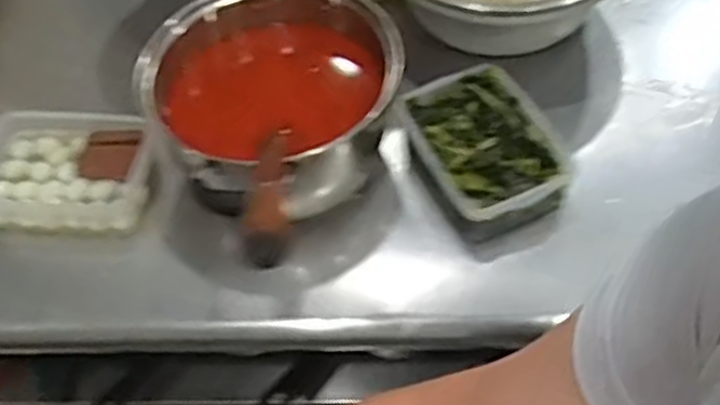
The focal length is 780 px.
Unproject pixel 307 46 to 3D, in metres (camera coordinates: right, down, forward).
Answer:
(-0.059, -0.173, 0.870)

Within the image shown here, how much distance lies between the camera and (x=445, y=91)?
86.8 centimetres

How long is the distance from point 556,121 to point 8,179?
0.608m

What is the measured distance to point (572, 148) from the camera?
83.7 cm

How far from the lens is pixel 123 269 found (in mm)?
821

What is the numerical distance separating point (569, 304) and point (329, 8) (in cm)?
43.5

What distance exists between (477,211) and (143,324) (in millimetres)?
359

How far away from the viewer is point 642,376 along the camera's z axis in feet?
0.939

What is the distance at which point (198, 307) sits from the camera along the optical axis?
31.78 inches

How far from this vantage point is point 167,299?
0.810 meters

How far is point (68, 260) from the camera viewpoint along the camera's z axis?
2.732 ft

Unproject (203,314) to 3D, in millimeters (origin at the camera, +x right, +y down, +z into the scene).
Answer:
(-161, 115, 805)

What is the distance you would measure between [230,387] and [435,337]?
40.6 cm

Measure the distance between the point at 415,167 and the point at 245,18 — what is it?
0.798ft

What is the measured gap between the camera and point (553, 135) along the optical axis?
0.845 meters

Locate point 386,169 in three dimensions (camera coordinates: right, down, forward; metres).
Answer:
(0.031, -0.038, 0.894)

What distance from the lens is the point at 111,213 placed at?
2.739 ft

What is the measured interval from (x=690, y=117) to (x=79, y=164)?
67.9cm
